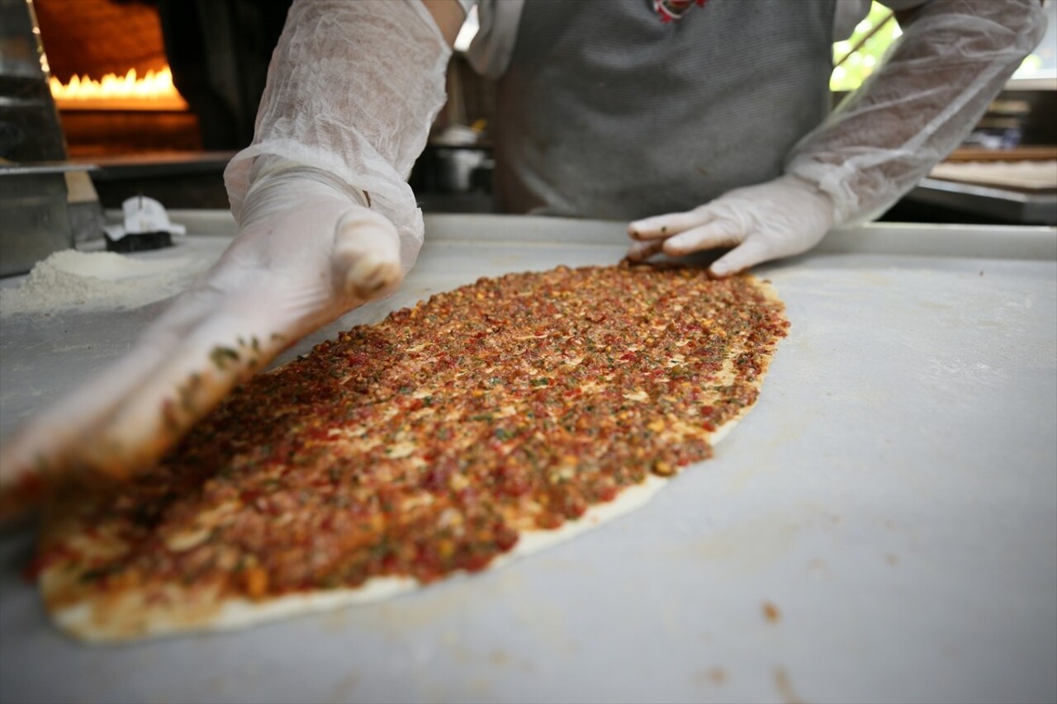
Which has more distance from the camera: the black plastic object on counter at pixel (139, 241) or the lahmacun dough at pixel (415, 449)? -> That would be the black plastic object on counter.
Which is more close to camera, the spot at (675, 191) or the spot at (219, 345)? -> The nearer one is the spot at (219, 345).
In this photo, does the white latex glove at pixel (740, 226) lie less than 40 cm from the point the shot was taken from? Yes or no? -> No.
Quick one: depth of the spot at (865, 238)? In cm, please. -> Somewhere near 66.3 cm.
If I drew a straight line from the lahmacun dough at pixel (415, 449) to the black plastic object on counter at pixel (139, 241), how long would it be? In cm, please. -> About 47.4 cm.
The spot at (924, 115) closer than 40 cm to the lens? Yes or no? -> No.
